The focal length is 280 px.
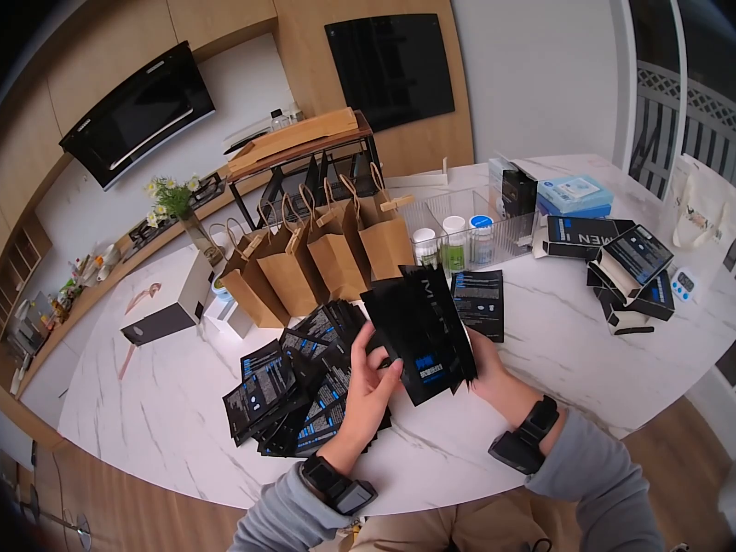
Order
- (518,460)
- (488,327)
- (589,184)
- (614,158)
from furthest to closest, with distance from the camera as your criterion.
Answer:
(614,158)
(589,184)
(488,327)
(518,460)

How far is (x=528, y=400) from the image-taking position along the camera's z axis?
0.929ft

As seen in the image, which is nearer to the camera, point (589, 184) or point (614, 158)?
point (589, 184)

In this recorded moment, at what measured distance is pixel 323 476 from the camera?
26.9 cm

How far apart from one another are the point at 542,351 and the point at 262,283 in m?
0.49

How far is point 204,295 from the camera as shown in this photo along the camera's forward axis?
0.69 meters

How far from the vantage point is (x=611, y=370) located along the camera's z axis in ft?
0.99

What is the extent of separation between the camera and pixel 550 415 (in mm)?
253

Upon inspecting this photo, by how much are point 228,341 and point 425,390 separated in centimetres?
44.6

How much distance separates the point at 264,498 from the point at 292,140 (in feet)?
2.02

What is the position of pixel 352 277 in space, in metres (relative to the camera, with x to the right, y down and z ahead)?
(-0.029, 0.003, 0.521)

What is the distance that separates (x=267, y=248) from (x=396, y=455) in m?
0.39

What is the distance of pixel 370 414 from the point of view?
0.987 ft

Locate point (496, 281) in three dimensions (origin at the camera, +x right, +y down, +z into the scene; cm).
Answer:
(24.0, 0.9, 49.2)

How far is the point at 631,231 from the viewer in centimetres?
36.2

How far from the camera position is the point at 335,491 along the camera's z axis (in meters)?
0.27

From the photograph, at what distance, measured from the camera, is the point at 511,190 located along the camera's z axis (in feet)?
1.49

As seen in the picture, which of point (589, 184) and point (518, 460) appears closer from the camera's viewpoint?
point (518, 460)

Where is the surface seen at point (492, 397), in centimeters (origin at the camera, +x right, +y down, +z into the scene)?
(15.3, 15.0, 30.1)

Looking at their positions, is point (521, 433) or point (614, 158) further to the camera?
point (614, 158)

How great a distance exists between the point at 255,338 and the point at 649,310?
752 mm

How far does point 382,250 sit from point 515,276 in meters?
0.26

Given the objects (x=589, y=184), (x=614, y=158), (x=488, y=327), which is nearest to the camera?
(x=488, y=327)
